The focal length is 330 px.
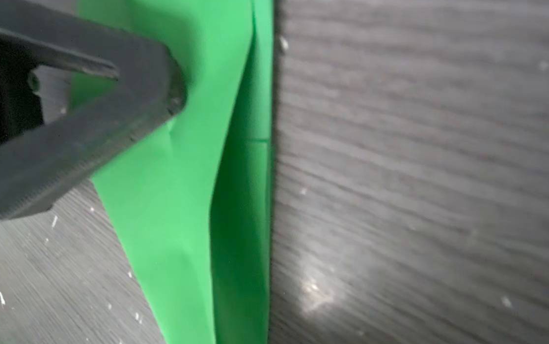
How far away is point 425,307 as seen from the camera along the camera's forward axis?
2.85 inches

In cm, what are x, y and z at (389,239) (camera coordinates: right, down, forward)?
(2.5, 1.5, 7.6)

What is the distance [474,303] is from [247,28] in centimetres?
7.6

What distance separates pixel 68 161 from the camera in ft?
0.281

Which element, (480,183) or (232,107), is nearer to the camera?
(480,183)

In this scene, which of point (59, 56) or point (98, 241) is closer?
point (59, 56)

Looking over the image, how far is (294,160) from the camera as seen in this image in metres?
0.086

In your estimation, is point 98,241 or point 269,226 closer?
point 269,226

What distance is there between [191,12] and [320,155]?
5.2 cm

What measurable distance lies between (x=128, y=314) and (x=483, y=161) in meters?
0.135

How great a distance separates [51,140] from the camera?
0.084 metres

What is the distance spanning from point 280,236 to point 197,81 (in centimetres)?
4.8

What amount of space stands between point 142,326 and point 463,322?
115mm

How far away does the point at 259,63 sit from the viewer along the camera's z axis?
0.281 feet

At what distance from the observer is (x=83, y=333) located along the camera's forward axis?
15.6 cm

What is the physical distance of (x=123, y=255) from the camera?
0.130 meters

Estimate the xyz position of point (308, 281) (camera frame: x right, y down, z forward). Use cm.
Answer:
(0.8, 2.7, 8.7)

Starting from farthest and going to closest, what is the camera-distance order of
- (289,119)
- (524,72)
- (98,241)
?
1. (98,241)
2. (289,119)
3. (524,72)

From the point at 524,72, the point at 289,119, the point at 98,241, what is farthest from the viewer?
the point at 98,241

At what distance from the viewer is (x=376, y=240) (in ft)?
0.252

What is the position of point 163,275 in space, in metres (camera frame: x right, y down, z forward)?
(-0.041, 0.036, 0.115)

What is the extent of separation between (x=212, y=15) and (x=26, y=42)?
0.165 ft

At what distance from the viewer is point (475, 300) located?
68mm
